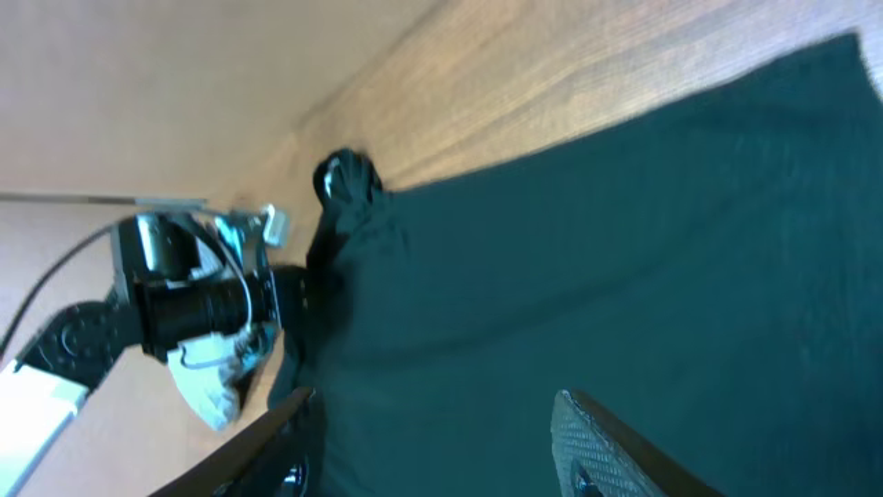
gap fingertips the black cloth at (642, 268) (cm) = 24.9
